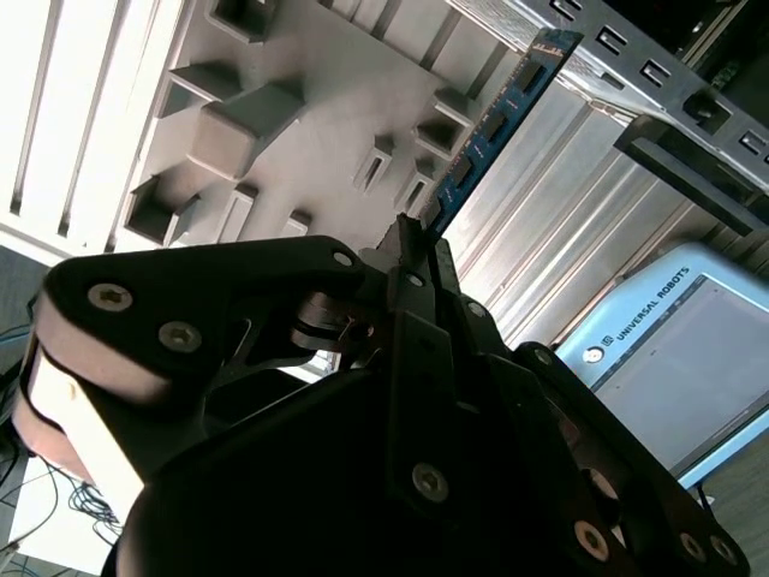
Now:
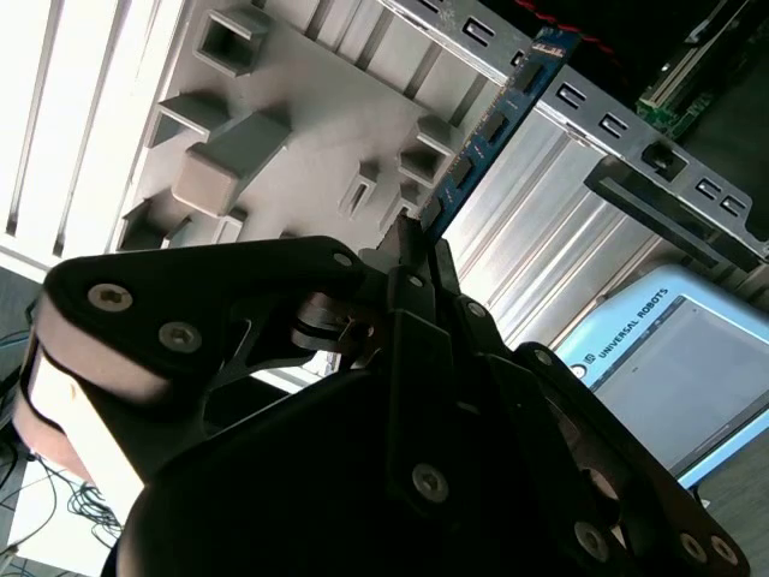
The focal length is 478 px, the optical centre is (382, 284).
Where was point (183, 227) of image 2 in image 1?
[192, 204]
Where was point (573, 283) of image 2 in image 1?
[590, 264]
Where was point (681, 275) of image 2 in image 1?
[703, 254]
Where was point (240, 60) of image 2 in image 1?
[253, 27]
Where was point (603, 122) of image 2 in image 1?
[645, 69]
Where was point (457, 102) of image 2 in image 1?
[475, 73]
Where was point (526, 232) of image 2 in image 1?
[543, 211]
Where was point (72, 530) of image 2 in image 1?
[73, 527]
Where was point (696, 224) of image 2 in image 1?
[733, 185]
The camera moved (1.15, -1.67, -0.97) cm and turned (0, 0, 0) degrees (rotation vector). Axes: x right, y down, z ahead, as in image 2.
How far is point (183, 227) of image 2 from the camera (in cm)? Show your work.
Same point in image 1: (192, 204)
Lens distortion: small
Corrected for the turn = (192, 204) rotated by (0, 0, 0) degrees = (192, 204)
Parallax in y = 204 - 227 = -23 px
Pixels from centre = 204 - 284 = -80 px
Depth = (focal length * move down - pixels from centre * move ahead) / parallax = (478 * (-1.67) - (-80) * (-0.97)) / (-23) = (-798.26 - 77.6) / (-23) = -875.86 / (-23) = 38.1 cm
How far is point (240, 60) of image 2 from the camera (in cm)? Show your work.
Same point in image 1: (253, 27)
Lens distortion: small
Corrected for the turn = (253, 27) rotated by (0, 0, 0) degrees = (253, 27)
Parallax in y = 27 - 60 = -33 px
Pixels from centre = 27 - 284 = -257 px
Depth = (focal length * move down - pixels from centre * move ahead) / parallax = (478 * (-1.67) - (-257) * (-0.97)) / (-33) = (-798.26 - 249.29) / (-33) = -1047.55 / (-33) = 31.7 cm
